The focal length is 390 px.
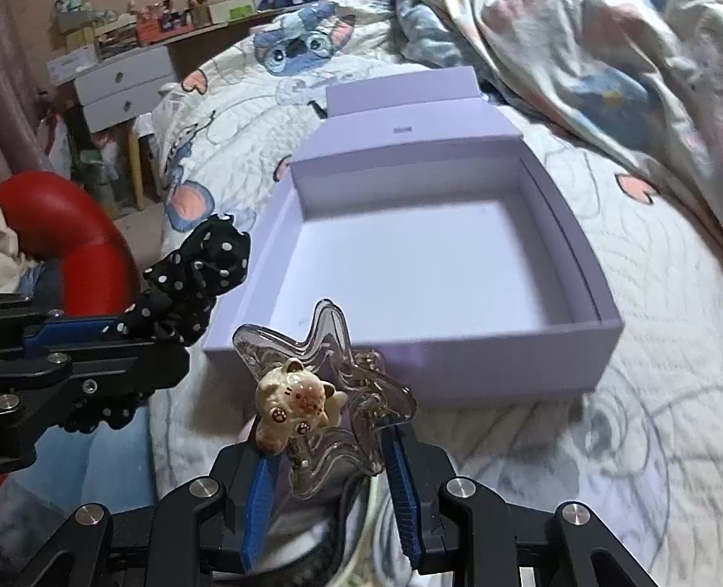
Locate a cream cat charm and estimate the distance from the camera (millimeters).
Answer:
(298, 399), 89 millimeters

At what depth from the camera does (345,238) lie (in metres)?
0.339

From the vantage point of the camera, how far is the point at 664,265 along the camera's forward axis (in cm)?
25.2

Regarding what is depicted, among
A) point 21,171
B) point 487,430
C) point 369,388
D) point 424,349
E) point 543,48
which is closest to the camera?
point 369,388

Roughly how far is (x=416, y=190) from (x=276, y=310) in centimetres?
17.4

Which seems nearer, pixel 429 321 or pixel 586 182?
pixel 429 321

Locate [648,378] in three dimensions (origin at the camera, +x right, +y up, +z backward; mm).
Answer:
(190, -52, -200)

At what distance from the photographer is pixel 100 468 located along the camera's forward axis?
9.31 inches

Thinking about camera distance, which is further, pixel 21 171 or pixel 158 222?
pixel 158 222

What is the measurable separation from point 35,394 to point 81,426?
0.135ft

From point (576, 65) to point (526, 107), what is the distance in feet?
0.345

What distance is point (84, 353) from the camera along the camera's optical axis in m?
0.099

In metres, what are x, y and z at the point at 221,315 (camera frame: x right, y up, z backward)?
(-0.083, -0.013, -0.220)

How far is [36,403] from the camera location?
0.072 m

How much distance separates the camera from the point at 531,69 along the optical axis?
45.7 cm

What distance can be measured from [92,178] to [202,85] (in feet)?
3.542

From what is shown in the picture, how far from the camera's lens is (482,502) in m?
0.072

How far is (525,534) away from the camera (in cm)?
6.5
